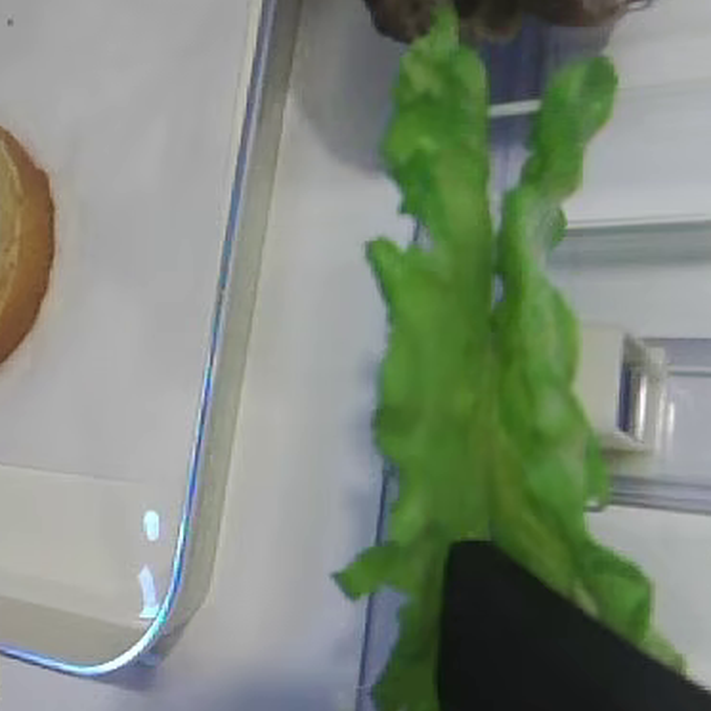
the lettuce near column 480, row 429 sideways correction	Right by 30 mm
